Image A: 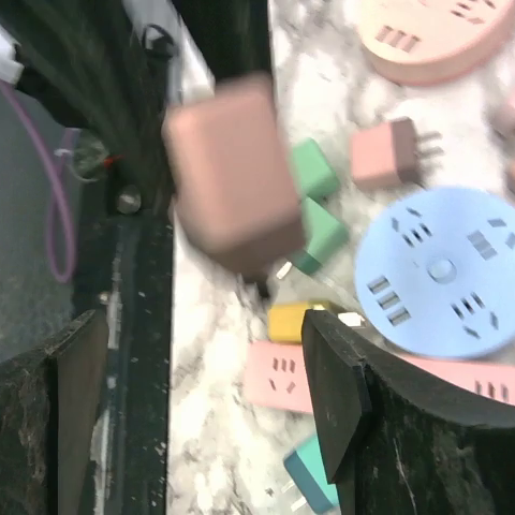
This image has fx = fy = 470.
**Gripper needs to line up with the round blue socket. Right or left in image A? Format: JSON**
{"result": "right"}

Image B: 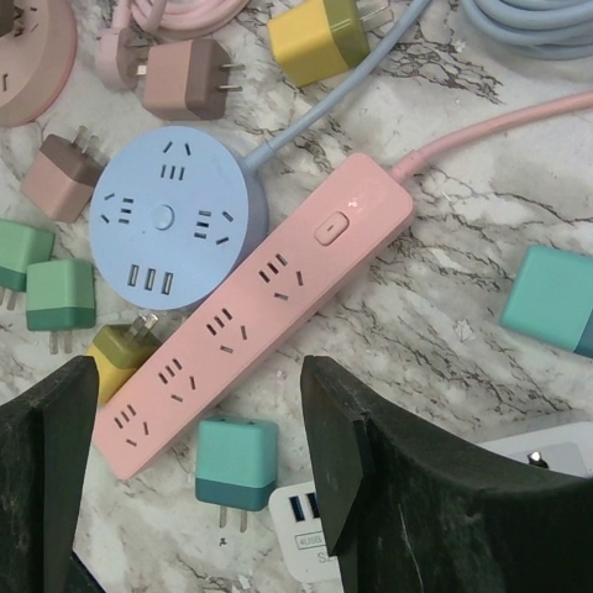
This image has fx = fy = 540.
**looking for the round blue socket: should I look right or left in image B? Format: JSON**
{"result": "left"}

